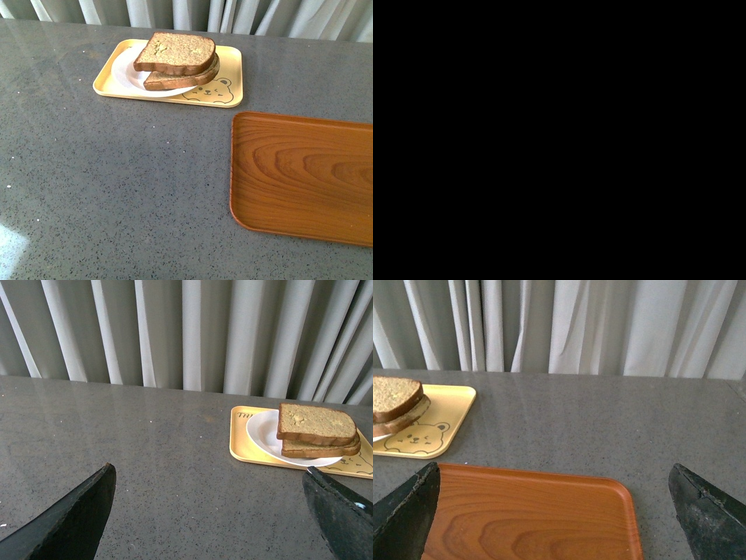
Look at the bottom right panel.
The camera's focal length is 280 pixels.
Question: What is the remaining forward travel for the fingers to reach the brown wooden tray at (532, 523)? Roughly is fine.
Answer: 15 centimetres

